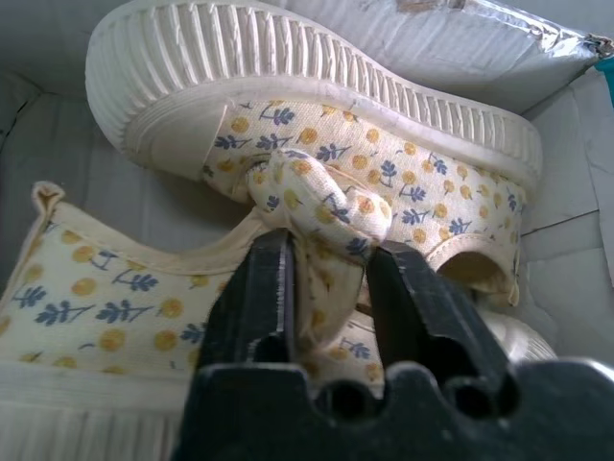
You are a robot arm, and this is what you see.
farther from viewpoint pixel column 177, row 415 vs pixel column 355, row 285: pixel column 355, row 285
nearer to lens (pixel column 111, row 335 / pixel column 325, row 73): pixel column 111, row 335
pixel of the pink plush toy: not in the image
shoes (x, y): column 317, row 206
